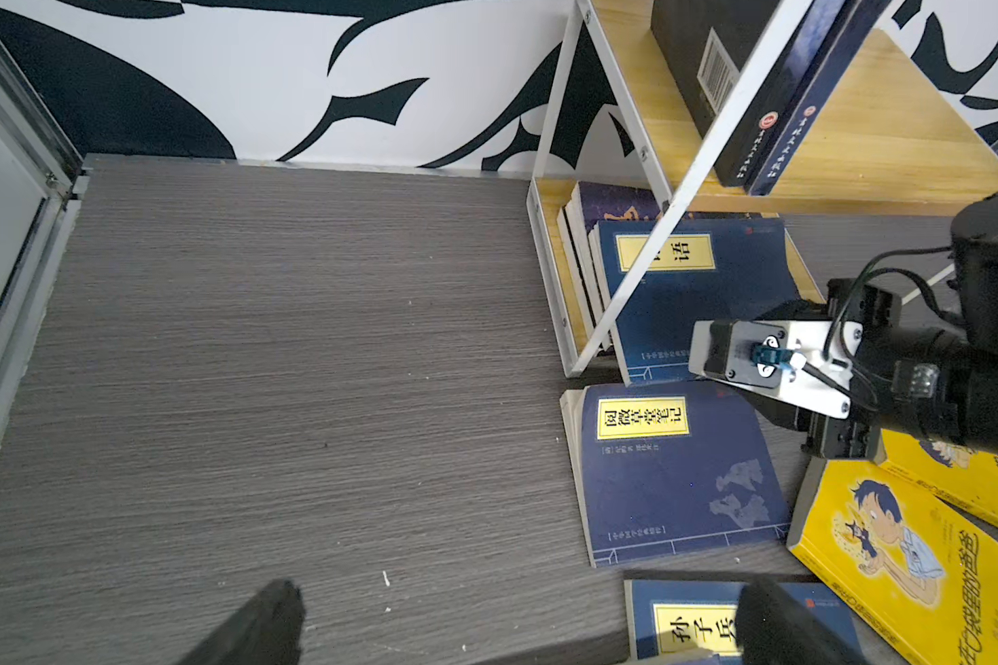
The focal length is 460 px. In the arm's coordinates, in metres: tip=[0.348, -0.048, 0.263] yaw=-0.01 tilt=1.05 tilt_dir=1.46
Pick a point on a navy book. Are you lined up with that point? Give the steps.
Navy book: at (674, 477)
Where the gripper would land, going straight down: (443, 646)
Offset right in the picture ~ 0.179 m
Offset up in the picture ~ 0.111 m
Picture right, in the arm's axes = (cos(yaw), sin(yaw)) = (cos(-0.01), sin(-0.01)) = (1.000, -0.010)
Picture up, in the arm's axes = (-sin(yaw), cos(yaw)) = (0.010, 1.000)
Move = offset right * picture right + offset up * picture up = 0.179 * (1.000, -0.010) + 0.111 * (0.010, 1.000) = (0.180, 0.109) m
New position = tip + move = (0.348, -0.048) + (0.180, 0.109) = (0.528, 0.061) m
Length of the move = sqrt(0.180**2 + 0.109**2) = 0.210 m
Lined up (within 0.02 m)? 0.210 >= 0.02, so no
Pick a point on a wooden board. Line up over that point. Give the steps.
Wooden board: at (891, 154)
Where the gripper would land, going straight down: (443, 646)
Offset right in the picture ~ 0.262 m
Offset up in the picture ~ 0.256 m
Picture right, in the arm's axes = (cos(yaw), sin(yaw)) = (cos(-0.01), sin(-0.01)) = (1.000, -0.010)
Picture up, in the arm's axes = (-sin(yaw), cos(yaw)) = (0.010, 1.000)
Move = offset right * picture right + offset up * picture up = 0.262 * (1.000, -0.010) + 0.256 * (0.010, 1.000) = (0.265, 0.253) m
New position = tip + move = (0.348, -0.048) + (0.265, 0.253) = (0.613, 0.205) m
Length of the move = sqrt(0.265**2 + 0.253**2) = 0.366 m
Already lined up (within 0.02 m)? 0.366 >= 0.02, so no
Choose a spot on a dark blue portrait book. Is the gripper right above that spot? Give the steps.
Dark blue portrait book: at (719, 270)
Where the gripper would land, going straight down: (443, 646)
Offset right in the picture ~ 0.215 m
Offset up in the picture ~ 0.262 m
Picture right, in the arm's axes = (cos(yaw), sin(yaw)) = (cos(-0.01), sin(-0.01)) = (1.000, -0.010)
Picture up, in the arm's axes = (-sin(yaw), cos(yaw)) = (0.010, 1.000)
Move = offset right * picture right + offset up * picture up = 0.215 * (1.000, -0.010) + 0.262 * (0.010, 1.000) = (0.218, 0.260) m
New position = tip + move = (0.348, -0.048) + (0.218, 0.260) = (0.566, 0.212) m
Length of the move = sqrt(0.218**2 + 0.260**2) = 0.339 m
Lined up (within 0.02 m)? 0.339 >= 0.02, so no
